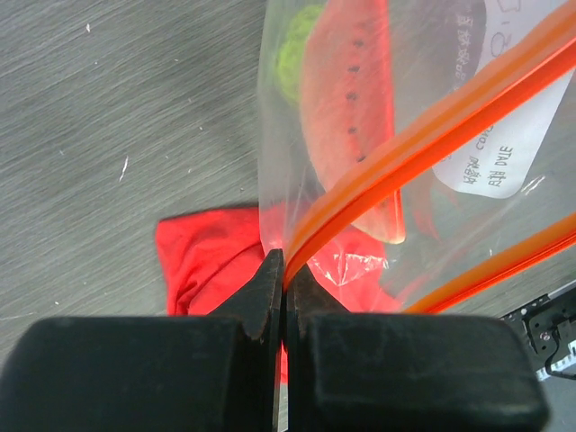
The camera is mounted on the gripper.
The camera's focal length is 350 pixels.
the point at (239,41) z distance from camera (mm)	323
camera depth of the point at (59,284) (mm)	357
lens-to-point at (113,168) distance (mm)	335
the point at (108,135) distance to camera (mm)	327
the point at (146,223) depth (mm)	354
